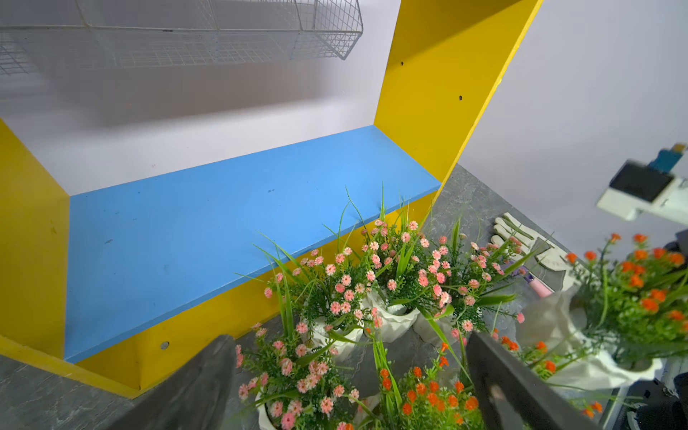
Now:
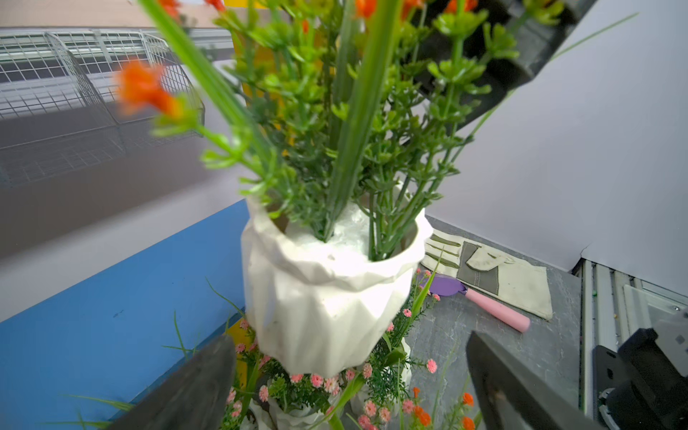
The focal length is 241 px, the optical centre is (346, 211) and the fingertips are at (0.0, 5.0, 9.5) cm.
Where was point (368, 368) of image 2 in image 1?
[471, 298]
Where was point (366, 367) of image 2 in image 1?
[465, 298]
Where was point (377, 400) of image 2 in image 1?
[473, 322]
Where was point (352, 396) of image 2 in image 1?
[449, 313]
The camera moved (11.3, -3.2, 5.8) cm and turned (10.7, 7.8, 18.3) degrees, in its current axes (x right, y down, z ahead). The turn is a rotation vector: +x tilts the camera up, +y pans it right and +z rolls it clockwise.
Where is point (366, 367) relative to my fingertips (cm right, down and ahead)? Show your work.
In image 1: (465, 298)
Lens distortion: small
Without the rotation = (465, 298) rotated by (-10.7, -7.8, -18.3) degrees = (462, 306)
Disparity in x = 462 - 366 = 96 px
Pixels from centre = 462 - 346 = 116 px
Depth = (focal length * move right - pixels from centre * move ahead) / disparity = (241 * 11.3 - 116 * 5.8) / 96 = (2723.3 - 672.8) / 96 = 2050.5 / 96 = 21.4 cm
Right of the camera ~ 1.8 cm
Down from the camera ~ 13.0 cm
From the fingertips = (right, down, depth) - fingertips = (1.8, 13.0, 21.4) - (0.0, 5.0, 9.5) = (1.8, 8.0, 11.9) cm
If I closed now, would that point be between the fingertips? no
